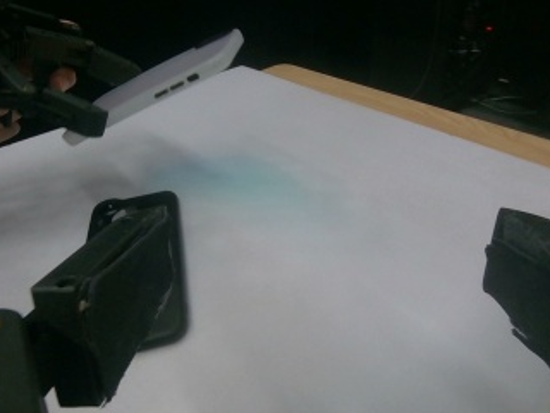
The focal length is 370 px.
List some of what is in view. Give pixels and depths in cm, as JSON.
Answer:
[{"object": "phone", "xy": [158, 78], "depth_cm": 25.6}, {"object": "case", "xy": [136, 265], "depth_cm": 7.8}]

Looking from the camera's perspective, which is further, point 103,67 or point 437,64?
point 437,64

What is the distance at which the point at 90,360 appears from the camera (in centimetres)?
6.5

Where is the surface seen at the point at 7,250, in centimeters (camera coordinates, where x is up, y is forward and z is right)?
(-3.8, 33.0, -23.1)

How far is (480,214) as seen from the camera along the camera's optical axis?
308mm

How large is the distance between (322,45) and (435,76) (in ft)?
1.585

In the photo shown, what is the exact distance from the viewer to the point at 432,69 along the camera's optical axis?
1457mm

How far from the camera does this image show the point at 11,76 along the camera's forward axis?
0.243 meters

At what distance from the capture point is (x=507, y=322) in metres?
0.228

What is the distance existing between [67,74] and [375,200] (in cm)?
28.3

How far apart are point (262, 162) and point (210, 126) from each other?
0.119 meters

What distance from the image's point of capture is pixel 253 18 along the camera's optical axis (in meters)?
1.355

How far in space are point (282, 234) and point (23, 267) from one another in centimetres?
21.4

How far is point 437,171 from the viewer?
14.24 inches

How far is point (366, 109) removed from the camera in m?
0.483

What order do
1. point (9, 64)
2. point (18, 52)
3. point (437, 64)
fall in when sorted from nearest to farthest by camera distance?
point (9, 64), point (18, 52), point (437, 64)

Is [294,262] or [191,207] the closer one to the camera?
[294,262]

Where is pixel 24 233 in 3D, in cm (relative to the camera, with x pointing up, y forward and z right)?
(-2.4, 34.6, -22.6)
